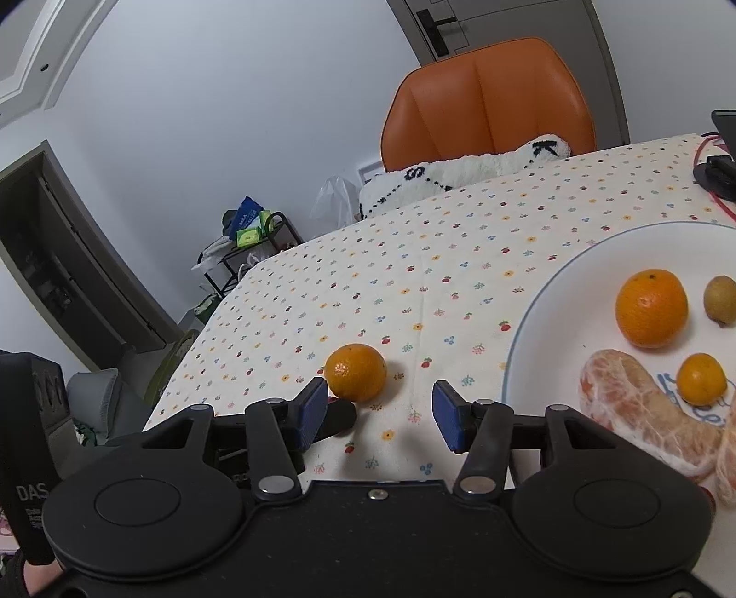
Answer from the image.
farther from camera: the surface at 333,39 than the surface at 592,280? yes
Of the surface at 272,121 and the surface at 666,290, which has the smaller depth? the surface at 666,290
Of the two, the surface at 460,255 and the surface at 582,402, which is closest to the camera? the surface at 582,402
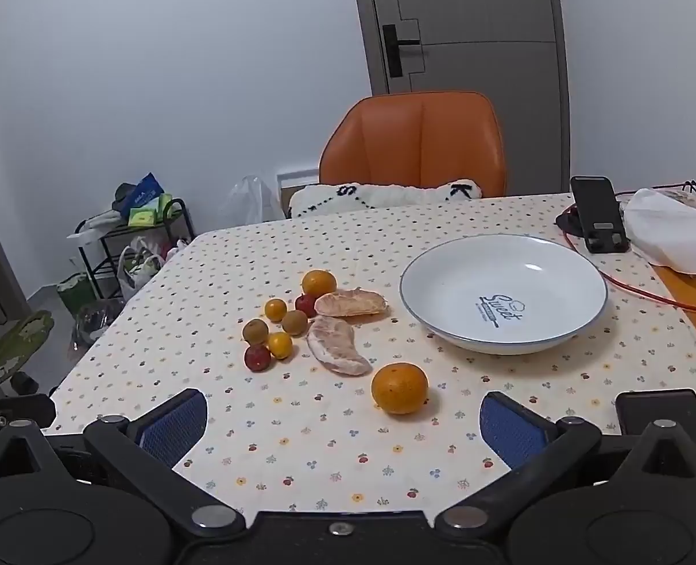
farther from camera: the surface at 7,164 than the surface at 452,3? yes
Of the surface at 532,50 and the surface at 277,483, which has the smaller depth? the surface at 277,483
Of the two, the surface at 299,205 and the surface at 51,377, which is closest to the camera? the surface at 299,205
